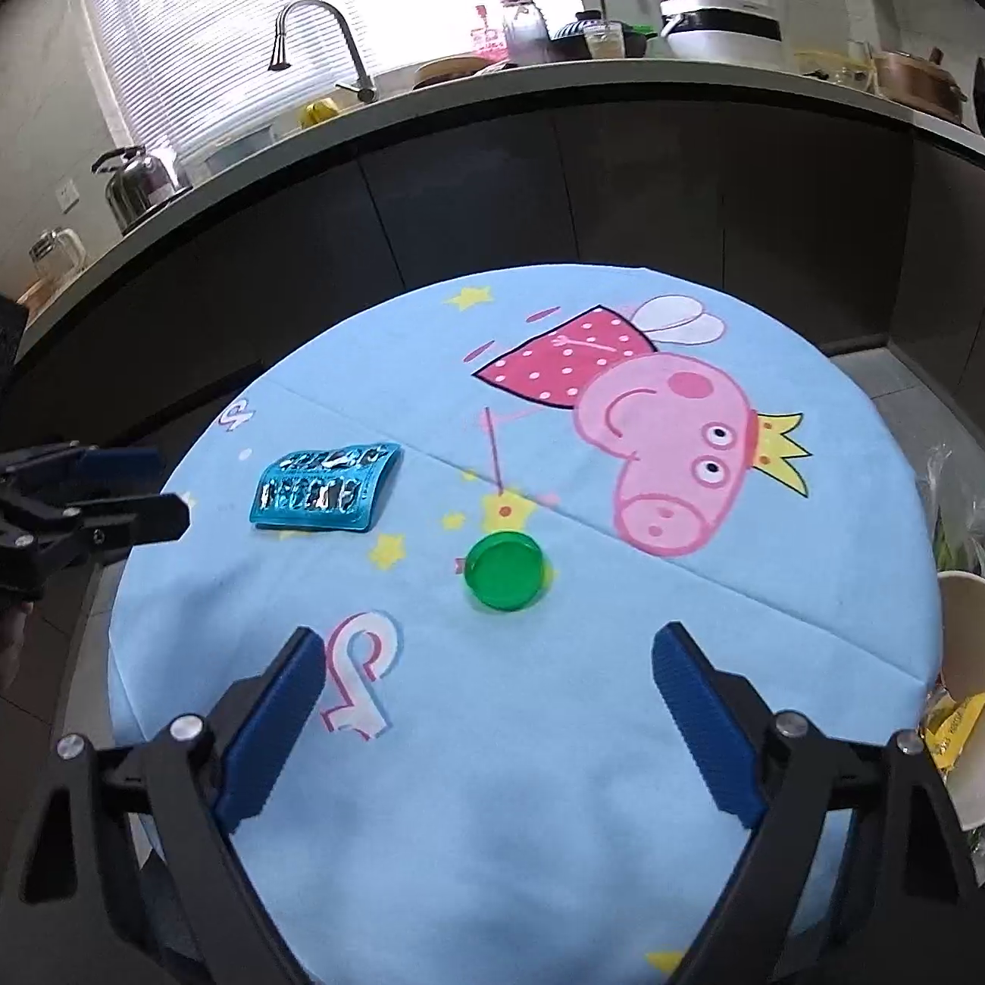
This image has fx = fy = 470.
> How far apart are the blue foil blister pack @ (325,489) and the green round cap @ (507,570) in real space, point to point?
A) 23.3 centimeters B) 12.9 centimeters C) 76.0 centimeters D) 42.1 centimeters
B) 12.9 centimeters
> Looking at the green round cap, how wide is it?
A) 2.1 centimeters B) 1.1 centimeters C) 3.9 centimeters
C) 3.9 centimeters
